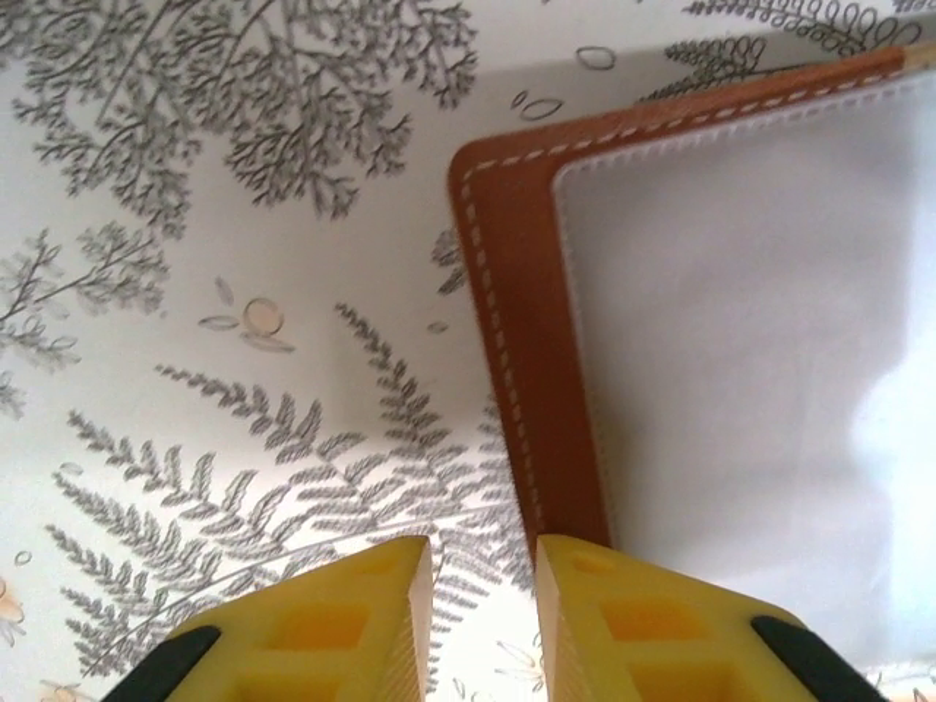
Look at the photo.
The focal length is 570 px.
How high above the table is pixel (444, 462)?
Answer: 0 cm
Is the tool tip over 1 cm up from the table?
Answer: Yes
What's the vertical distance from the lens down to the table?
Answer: 9 cm
